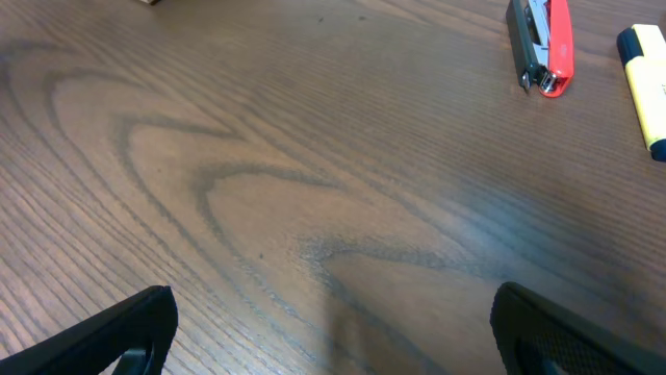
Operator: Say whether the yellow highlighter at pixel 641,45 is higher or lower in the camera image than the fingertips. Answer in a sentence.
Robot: In the camera image, the yellow highlighter at pixel 641,45 appears higher than the fingertips.
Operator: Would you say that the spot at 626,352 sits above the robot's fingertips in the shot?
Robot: No.
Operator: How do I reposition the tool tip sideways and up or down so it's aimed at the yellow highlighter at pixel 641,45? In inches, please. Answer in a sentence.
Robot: It needs 8.7 in right and 2.5 in up.
